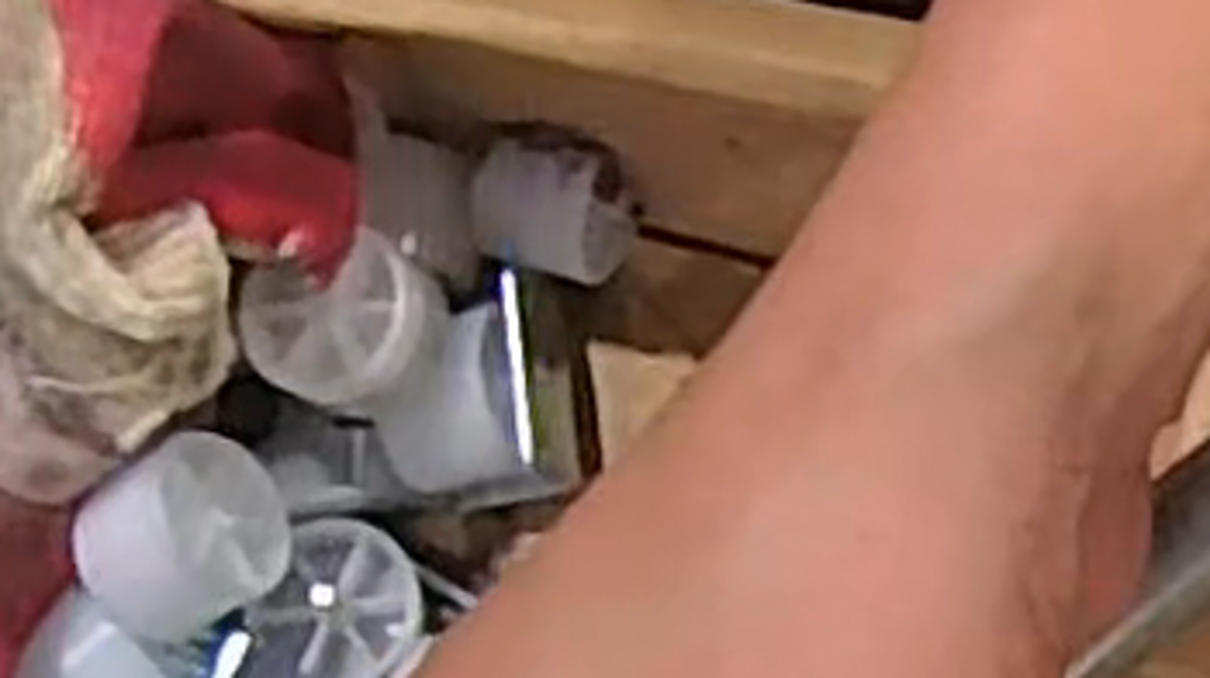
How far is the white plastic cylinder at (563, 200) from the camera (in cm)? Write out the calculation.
Edge pixels: (467, 207), (637, 207)
True size ~ 3.4 cm
Size in the image = 637 - 467 = 170 px
Focal length ~ 2290 px
Depth = focal length * true size / size in the image = 2290 * 3.4 / 170 = 45.8 cm
